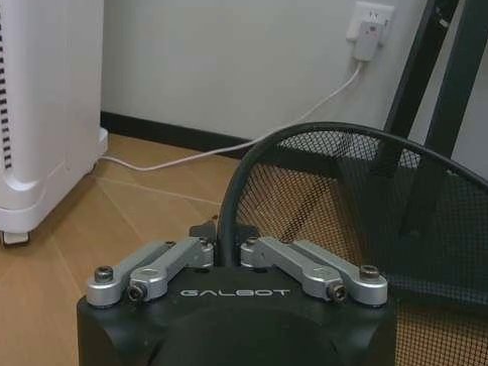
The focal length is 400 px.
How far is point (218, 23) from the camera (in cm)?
94.1
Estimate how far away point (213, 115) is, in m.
1.03
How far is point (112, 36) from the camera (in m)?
1.00
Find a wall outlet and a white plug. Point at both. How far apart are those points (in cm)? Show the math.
Wall outlet: pixel (365, 12), depth ≈ 86.5 cm
White plug: pixel (367, 42), depth ≈ 86.3 cm
Gap in the image plane ≈ 6.7 cm
Depth gap = 86.5 - 86.3 = 0.2 cm
Distance = √(gap in the image plane² + depth gap²) = √(6.7² + 0.2²) = 6.7 cm
